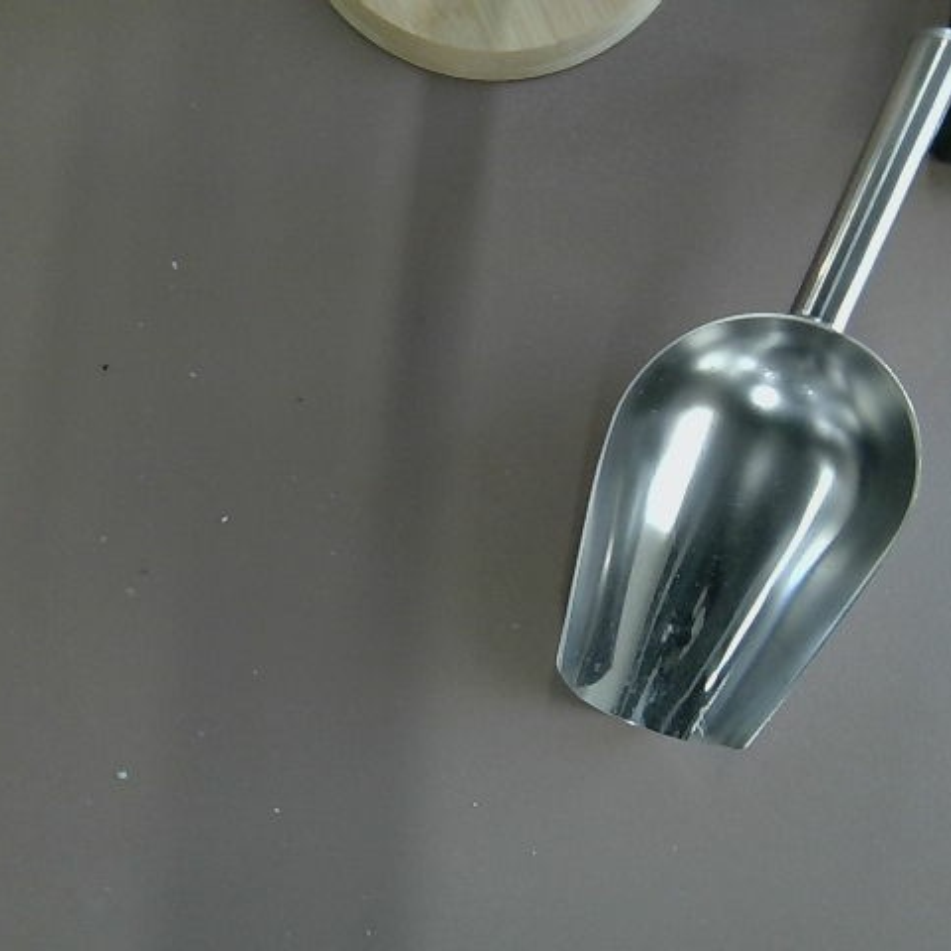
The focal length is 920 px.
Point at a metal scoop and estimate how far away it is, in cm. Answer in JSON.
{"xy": [755, 474], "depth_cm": 30.3}
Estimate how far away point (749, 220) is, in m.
0.332
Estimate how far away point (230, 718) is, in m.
0.325
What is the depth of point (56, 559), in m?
0.325
